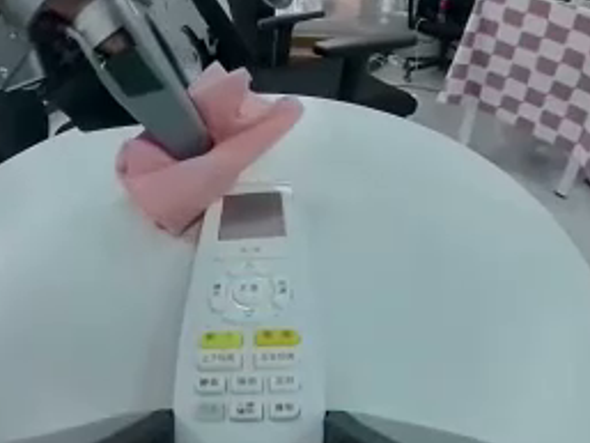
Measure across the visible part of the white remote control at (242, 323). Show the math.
Actual size ~ 5.1 cm
Edge pixels: (184, 323), (315, 323)
Size in pixels = 315 - 184 = 131 px
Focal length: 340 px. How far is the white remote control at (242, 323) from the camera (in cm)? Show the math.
Depth = focal length * actual size / size in pixels = 340 * 5.1 / 131 = 13.2 cm
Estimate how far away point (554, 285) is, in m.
0.153
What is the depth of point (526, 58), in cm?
103.1
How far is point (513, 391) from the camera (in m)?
0.119
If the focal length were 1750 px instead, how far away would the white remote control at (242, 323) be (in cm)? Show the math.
Depth = focal length * actual size / size in pixels = 1750 * 5.1 / 131 = 68.1 cm
